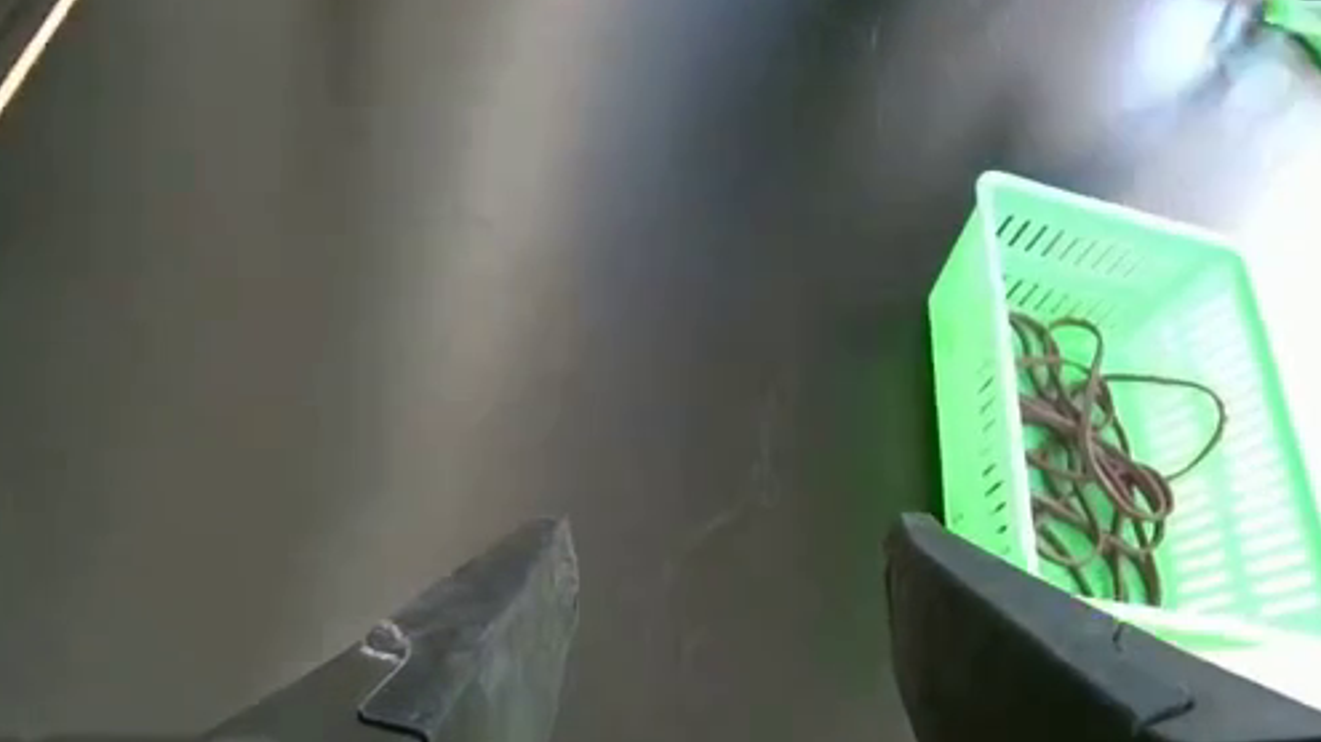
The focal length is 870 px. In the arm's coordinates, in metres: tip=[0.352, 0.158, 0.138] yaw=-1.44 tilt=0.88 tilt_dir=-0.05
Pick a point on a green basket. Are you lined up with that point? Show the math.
Green basket: pixel (1132, 417)
Spot straight below the gripper: (588, 738)
Error right in the picture ≈ 0.199 m
Error up in the picture ≈ 0.121 m
Picture right, in the arm's axes = (cos(yaw), sin(yaw)) = (cos(-1.44), sin(-1.44)) = (0.130, -0.991)
Picture up, in the arm's axes = (-sin(yaw), cos(yaw)) = (0.991, 0.130)
Move = error right × picture right + error up × picture up = 0.199 × (0.130, -0.991) + 0.121 × (0.991, 0.130) = (0.146, -0.181) m
Goal = tip + move = (0.352, 0.158) + (0.146, -0.181) = (0.498, -0.023) m
Length of the move = √(0.146² + (-0.181)²) = 0.233 m
Lined up (within 0.02 m)? 0.233 ≥ 0.02, so no
